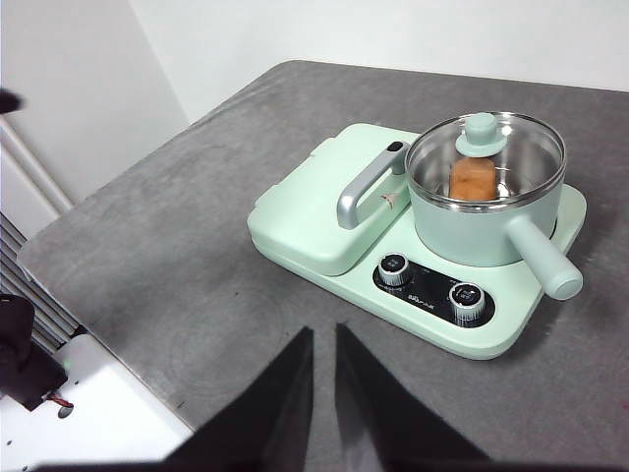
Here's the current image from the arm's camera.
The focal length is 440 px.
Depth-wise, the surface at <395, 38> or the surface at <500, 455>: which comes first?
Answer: surface at <500, 455>
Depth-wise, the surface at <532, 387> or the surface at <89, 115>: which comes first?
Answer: surface at <532, 387>
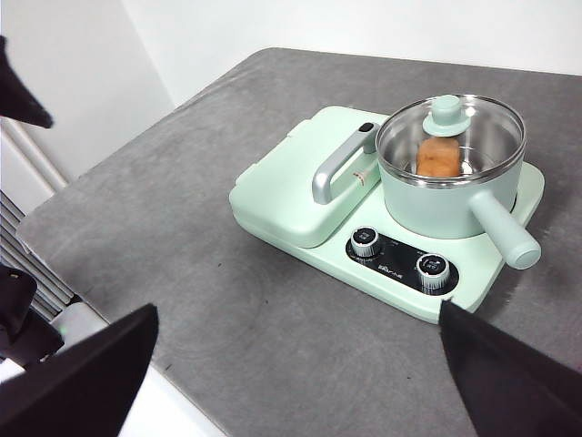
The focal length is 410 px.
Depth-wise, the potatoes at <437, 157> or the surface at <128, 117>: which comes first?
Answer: potatoes at <437, 157>
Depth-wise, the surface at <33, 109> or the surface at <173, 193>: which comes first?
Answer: surface at <33, 109>
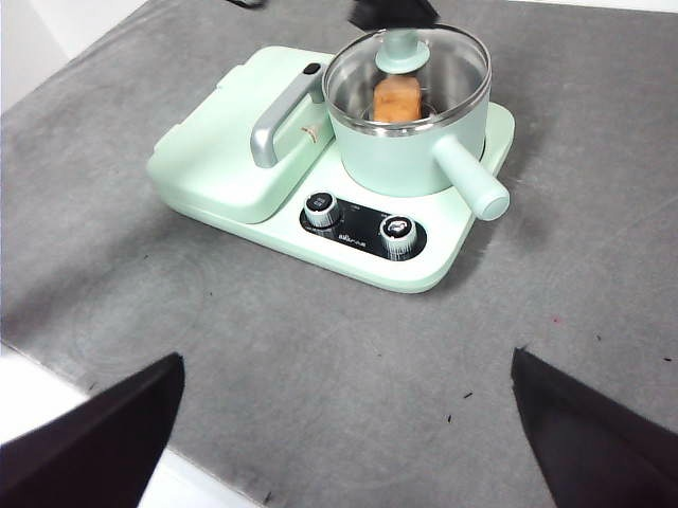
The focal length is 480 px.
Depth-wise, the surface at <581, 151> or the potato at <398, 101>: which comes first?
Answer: potato at <398, 101>
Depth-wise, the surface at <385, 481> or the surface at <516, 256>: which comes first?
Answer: surface at <385, 481>
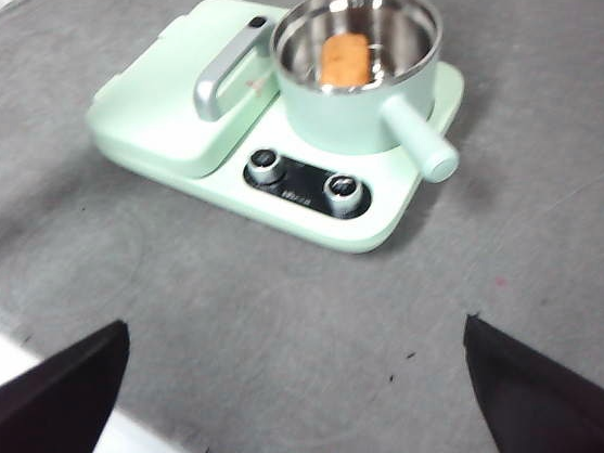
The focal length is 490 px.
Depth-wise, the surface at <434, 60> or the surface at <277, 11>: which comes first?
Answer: surface at <434, 60>
